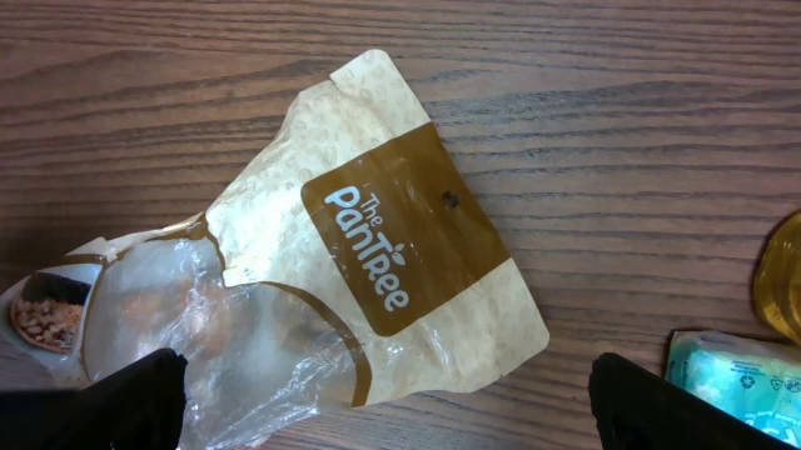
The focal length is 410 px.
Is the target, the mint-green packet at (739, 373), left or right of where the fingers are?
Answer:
right
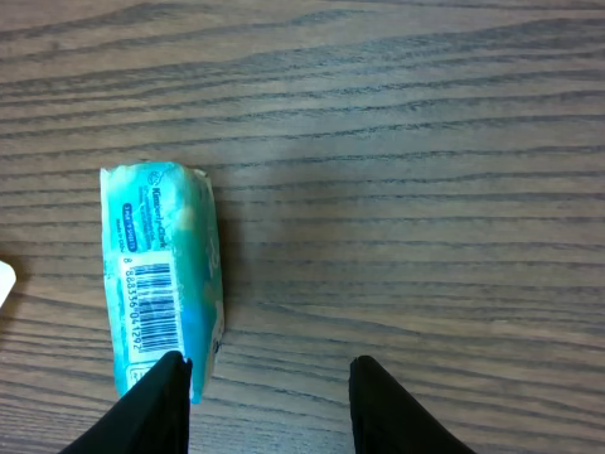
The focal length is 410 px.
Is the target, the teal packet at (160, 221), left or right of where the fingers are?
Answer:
left
